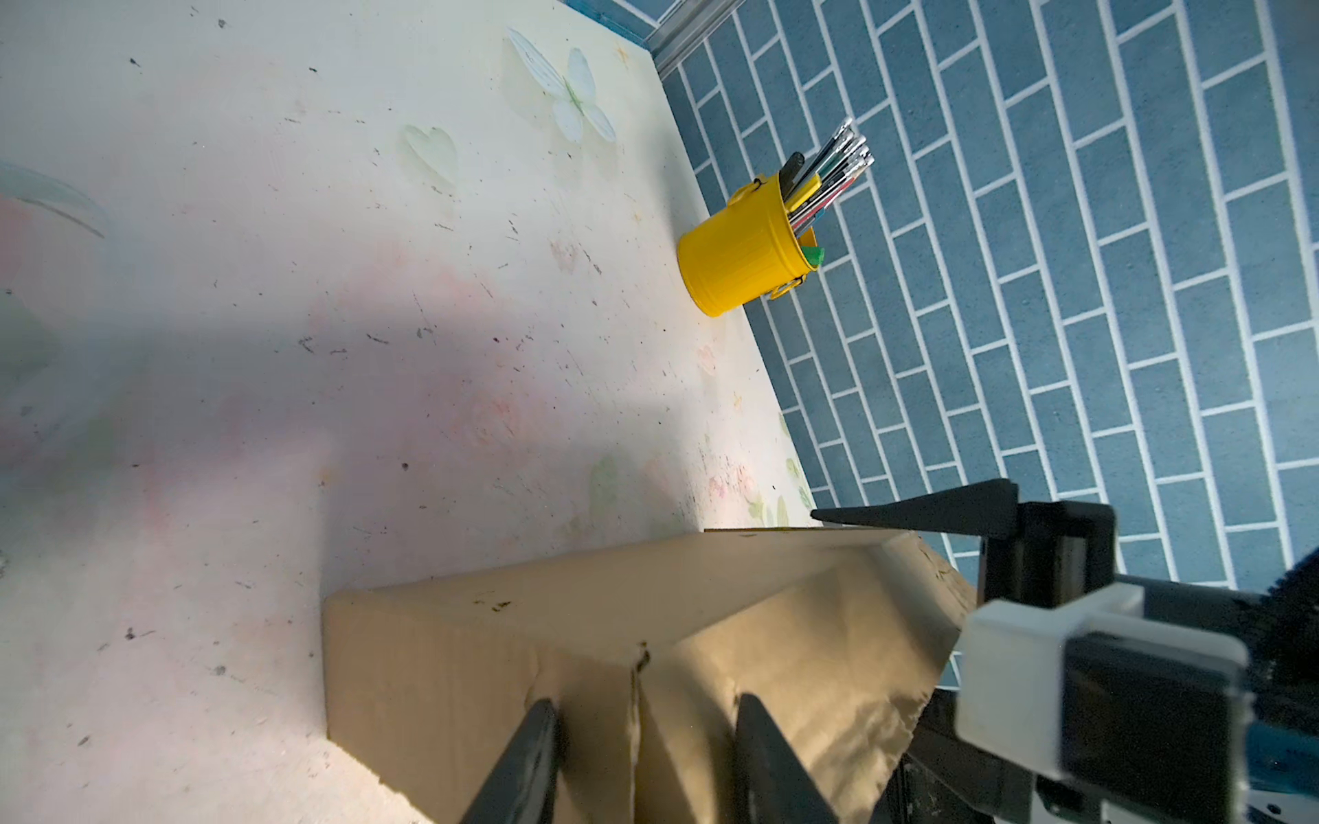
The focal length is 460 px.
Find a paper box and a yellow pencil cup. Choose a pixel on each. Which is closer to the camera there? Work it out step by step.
Paper box: pixel (817, 619), depth ≈ 13.6 cm
Yellow pencil cup: pixel (739, 255), depth ≈ 46.4 cm
Compare the depths: 13.6 < 46.4
Answer: paper box
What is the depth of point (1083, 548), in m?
0.17
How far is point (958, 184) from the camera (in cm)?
51.5
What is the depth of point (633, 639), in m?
0.09
